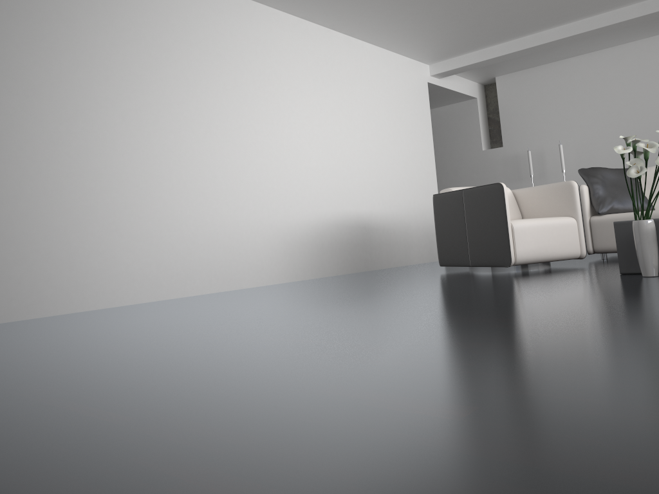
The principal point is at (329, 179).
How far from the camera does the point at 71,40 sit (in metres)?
3.72

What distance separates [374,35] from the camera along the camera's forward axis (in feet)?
20.0

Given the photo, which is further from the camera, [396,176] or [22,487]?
[396,176]

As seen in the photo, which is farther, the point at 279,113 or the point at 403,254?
the point at 403,254

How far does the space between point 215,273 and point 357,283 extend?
3.59ft

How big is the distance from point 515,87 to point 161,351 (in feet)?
23.3

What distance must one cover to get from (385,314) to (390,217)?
3.91 meters

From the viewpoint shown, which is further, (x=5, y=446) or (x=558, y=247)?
(x=558, y=247)

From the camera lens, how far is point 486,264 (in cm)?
425

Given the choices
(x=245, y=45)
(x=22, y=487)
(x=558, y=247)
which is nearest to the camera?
(x=22, y=487)

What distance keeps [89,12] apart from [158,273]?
6.05ft

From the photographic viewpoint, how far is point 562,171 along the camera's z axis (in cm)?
715

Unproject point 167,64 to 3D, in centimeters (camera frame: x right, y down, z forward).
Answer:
(-122, -86, 426)

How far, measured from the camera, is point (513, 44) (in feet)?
21.6

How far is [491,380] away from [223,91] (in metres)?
3.83

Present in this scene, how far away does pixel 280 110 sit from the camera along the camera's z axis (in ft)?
16.8

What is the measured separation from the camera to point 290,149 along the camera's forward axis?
16.9 feet

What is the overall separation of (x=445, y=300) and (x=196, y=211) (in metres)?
2.25

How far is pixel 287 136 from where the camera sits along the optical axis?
203 inches

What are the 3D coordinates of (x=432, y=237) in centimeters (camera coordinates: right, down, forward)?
(125, 70, 684)

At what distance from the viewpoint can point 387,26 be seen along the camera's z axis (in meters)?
5.89

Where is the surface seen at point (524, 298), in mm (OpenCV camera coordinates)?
(875, 538, 2547)

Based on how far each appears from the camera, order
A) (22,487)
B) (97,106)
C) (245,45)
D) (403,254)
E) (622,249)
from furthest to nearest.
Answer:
(403,254) → (245,45) → (97,106) → (622,249) → (22,487)
